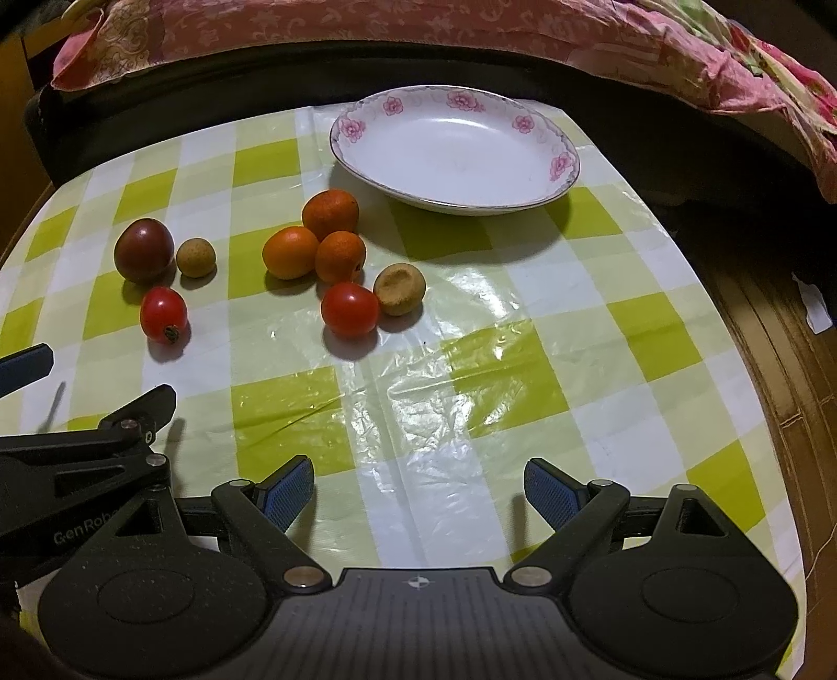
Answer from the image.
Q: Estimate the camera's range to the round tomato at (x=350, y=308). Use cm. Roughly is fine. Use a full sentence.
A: From the lens, the round tomato at (x=350, y=308) is about 18cm away.
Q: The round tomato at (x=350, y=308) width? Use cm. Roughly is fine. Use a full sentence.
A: For the round tomato at (x=350, y=308), the width is 3cm.
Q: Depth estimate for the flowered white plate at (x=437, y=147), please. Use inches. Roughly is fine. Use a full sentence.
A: The camera sees the flowered white plate at (x=437, y=147) at a depth of 11in.
